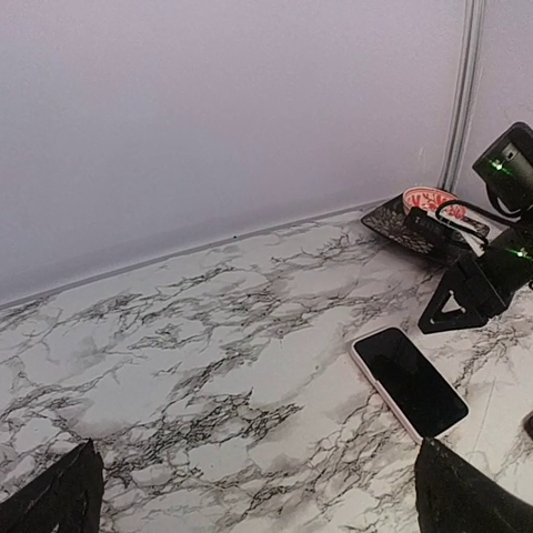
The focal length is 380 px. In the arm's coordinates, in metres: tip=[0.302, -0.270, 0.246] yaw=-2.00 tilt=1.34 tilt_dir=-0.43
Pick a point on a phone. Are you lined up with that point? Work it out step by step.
Phone: pixel (426, 404)
Where the gripper would land if lowered vertically: below the image
Offset right in the image: about 0.176 m
Offset up in the image: about 0.150 m
Image right, in the arm's axes = (cos(yaw), sin(yaw)) = (cos(-2.00), sin(-2.00)) = (-0.416, -0.909)
Image up, in the arm's axes = (-sin(yaw), cos(yaw)) = (0.909, -0.416)
Move = offset right * image right + offset up * image up = 0.176 * (-0.416, -0.909) + 0.150 * (0.909, -0.416) = (0.063, -0.222) m
Goal = tip + move = (0.302, -0.270) + (0.063, -0.222) = (0.365, -0.492) m
Distance to move = sqrt(0.063^2 + (-0.222)^2) = 0.231 m
Lined up (within 0.02 m)? 0.231 >= 0.02, so no
